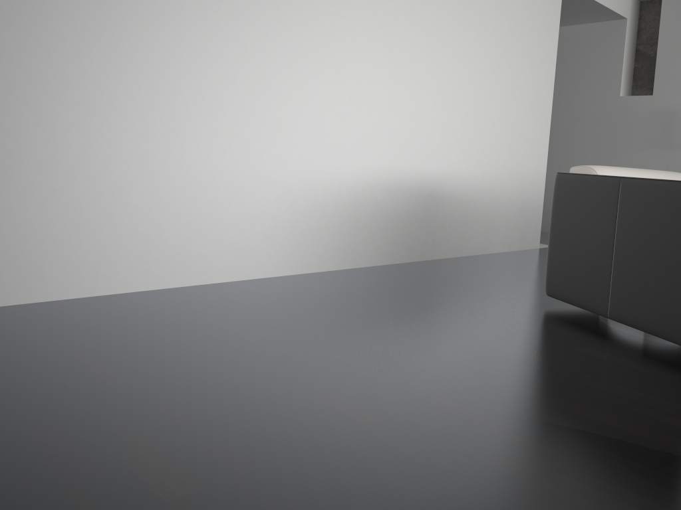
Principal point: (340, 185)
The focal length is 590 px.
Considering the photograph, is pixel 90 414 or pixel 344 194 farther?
pixel 344 194

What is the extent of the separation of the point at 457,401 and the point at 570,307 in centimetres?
150

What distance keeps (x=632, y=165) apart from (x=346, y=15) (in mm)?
3931

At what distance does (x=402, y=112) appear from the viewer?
3.67 metres

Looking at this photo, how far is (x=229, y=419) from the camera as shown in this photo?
55.8 inches

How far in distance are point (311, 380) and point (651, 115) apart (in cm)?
524

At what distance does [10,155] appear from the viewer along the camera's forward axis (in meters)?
2.18

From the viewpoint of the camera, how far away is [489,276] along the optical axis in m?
3.55

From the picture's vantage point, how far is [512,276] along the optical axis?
3.60 m

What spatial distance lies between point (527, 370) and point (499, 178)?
2.74 meters

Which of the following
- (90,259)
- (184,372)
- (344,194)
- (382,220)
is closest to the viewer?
(184,372)

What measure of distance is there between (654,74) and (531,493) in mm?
5823

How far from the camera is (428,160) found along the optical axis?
3.89 metres

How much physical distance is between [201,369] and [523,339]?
4.08 ft

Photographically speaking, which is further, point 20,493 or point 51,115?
point 51,115

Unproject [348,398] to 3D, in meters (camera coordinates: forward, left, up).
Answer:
(1.59, -0.02, -0.58)

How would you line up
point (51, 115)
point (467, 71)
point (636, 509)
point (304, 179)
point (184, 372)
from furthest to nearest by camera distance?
point (467, 71) → point (304, 179) → point (51, 115) → point (184, 372) → point (636, 509)

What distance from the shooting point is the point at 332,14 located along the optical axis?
3203 millimetres

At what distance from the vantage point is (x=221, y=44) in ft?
9.02

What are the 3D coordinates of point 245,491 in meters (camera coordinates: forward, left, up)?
(1.12, 0.18, -0.59)

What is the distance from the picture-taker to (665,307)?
2229 millimetres

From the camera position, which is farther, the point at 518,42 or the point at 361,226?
the point at 518,42

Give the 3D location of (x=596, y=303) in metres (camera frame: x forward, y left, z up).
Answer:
(2.56, -1.12, -0.52)
